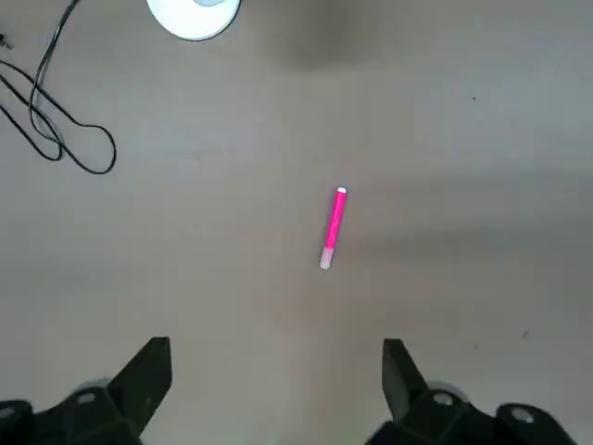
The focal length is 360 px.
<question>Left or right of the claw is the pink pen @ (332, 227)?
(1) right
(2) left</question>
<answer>1</answer>
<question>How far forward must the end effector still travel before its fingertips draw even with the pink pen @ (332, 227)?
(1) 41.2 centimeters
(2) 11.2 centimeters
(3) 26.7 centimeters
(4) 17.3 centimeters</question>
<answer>1</answer>
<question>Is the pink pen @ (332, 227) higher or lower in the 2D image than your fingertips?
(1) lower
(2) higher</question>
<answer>2</answer>
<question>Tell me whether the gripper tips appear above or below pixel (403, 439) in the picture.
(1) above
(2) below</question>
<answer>1</answer>
